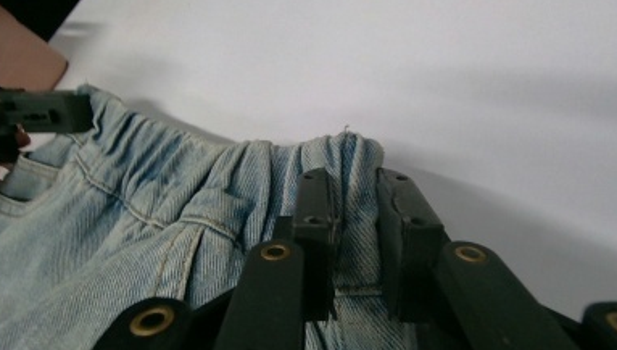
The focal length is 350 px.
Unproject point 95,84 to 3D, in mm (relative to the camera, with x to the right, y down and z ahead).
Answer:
(-198, -84, 329)

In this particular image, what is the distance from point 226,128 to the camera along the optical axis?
0.194 m

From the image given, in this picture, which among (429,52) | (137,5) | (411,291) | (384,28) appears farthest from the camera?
(137,5)

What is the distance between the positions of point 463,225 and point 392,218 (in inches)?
1.59

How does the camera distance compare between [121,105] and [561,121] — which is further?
[121,105]

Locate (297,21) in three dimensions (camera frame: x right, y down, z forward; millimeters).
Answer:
(-7, -91, 207)

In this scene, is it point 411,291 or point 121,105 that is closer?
point 411,291

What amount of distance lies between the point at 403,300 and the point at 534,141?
0.072m

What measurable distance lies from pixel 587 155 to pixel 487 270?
0.212ft

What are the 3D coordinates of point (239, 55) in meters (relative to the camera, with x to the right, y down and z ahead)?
(-0.044, -0.076, 0.223)

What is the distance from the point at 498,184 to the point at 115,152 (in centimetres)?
19.7

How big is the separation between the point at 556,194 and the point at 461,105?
45 mm

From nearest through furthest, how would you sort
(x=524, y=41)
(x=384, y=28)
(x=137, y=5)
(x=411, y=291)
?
1. (x=411, y=291)
2. (x=524, y=41)
3. (x=384, y=28)
4. (x=137, y=5)

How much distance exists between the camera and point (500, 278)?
60 mm

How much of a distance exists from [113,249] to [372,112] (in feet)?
0.427

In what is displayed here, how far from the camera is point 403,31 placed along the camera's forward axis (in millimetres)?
159

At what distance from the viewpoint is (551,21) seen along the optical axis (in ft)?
0.402

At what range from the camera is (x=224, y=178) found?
130 millimetres

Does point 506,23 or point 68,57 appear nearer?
point 506,23

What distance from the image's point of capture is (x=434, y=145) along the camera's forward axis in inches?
4.93

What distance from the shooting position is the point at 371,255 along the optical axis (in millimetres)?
90

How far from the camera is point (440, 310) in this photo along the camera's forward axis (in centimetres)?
6.4

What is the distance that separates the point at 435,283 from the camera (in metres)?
0.066
